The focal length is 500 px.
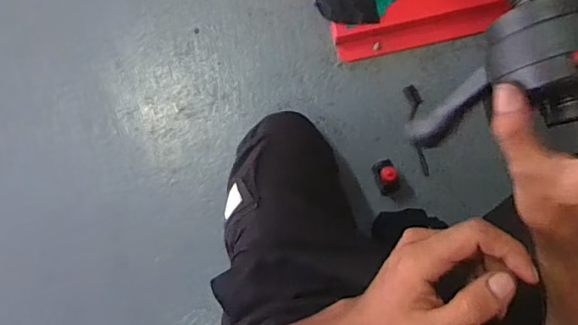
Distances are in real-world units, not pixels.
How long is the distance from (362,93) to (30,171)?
27.01 inches

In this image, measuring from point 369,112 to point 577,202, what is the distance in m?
0.647

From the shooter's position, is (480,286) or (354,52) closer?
(480,286)

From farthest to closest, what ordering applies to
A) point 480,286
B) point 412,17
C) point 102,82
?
point 102,82
point 412,17
point 480,286

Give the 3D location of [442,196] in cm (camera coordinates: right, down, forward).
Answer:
(29.0, 6.5, 94.8)

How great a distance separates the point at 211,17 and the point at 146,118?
243 mm

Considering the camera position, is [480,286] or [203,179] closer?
[480,286]

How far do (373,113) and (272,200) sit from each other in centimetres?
32.2

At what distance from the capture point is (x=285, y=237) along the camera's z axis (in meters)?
0.727

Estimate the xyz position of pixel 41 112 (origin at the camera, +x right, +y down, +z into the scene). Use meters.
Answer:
(-0.503, -0.103, 1.024)

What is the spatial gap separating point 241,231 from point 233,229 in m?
0.016

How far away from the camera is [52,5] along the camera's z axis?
1.056 meters

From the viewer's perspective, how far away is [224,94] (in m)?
1.010

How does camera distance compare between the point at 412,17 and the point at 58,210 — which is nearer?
the point at 412,17

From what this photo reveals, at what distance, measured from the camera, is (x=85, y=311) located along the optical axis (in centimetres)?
98.3

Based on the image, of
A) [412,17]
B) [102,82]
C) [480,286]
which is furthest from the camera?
[102,82]

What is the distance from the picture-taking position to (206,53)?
101.7 cm

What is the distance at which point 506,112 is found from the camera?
33.8 cm

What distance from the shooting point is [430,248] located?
1.100ft

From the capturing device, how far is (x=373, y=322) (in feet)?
1.224

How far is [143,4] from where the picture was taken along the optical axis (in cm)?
103.5

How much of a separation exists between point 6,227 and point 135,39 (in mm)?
468

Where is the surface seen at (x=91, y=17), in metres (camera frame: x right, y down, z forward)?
(-0.409, -0.300, 1.038)
